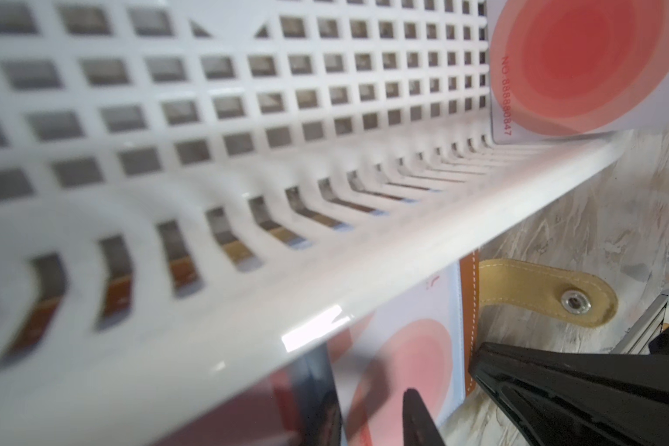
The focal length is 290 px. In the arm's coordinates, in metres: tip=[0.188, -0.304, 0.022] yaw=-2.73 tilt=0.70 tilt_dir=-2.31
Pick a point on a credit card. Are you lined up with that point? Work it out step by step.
Credit card: at (415, 357)
Spot straight below the gripper: (366, 409)
Error right in the picture ≈ 0.022 m
Error up in the picture ≈ 0.009 m
Picture right, in the arm's axes = (cos(yaw), sin(yaw)) = (cos(-2.73), sin(-2.73)) = (-0.916, -0.400)
Picture up, in the arm's axes = (-sin(yaw), cos(yaw)) = (0.400, -0.916)
Move = error right * picture right + error up * picture up = 0.022 * (-0.916, -0.400) + 0.009 * (0.400, -0.916) = (-0.017, -0.017) m
Target = tip + move = (0.188, -0.304) + (-0.017, -0.017) = (0.171, -0.321) m
Length of the move = sqrt((-0.017)^2 + (-0.017)^2) = 0.024 m
Lined up (within 0.02 m)? 0.024 >= 0.02, so no
